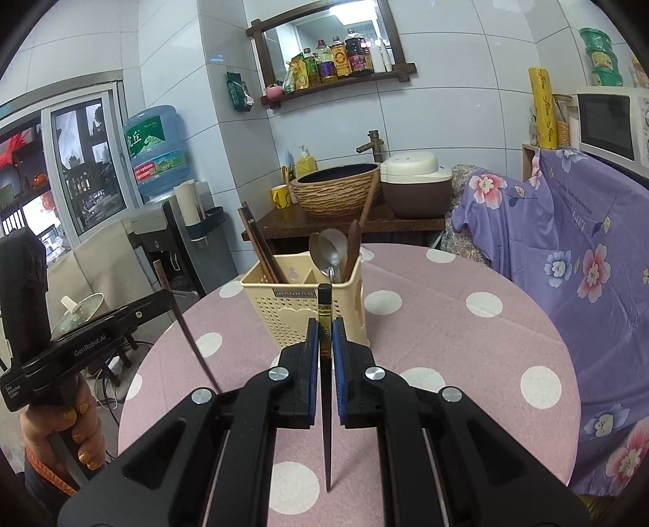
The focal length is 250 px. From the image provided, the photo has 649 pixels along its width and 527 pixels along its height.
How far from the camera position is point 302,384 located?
0.263ft

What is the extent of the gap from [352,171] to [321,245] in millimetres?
911

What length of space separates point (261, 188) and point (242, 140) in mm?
259

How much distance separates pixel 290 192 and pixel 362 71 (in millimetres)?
685

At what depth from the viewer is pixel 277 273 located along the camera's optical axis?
0.346 m

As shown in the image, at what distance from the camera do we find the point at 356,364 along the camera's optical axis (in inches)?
3.47

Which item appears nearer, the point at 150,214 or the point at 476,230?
the point at 476,230

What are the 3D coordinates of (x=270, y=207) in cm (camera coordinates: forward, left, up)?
(122.3, 27.3, 27.4)

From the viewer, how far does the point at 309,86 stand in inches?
37.49

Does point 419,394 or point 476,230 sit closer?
point 419,394

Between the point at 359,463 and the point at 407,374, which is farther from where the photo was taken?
the point at 407,374

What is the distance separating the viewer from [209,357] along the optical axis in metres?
0.402

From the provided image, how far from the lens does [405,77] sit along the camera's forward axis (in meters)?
0.841

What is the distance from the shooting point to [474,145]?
3.044 ft

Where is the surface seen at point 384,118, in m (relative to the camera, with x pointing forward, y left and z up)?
(1.015, -0.283, 0.674)

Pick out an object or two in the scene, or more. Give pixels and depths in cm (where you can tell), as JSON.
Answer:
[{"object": "gold band", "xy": [326, 332]}, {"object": "cream slotted utensil holder", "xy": [268, 310], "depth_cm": 30.9}]

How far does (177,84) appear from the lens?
783 mm

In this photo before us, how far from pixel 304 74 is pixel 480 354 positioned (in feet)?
4.022
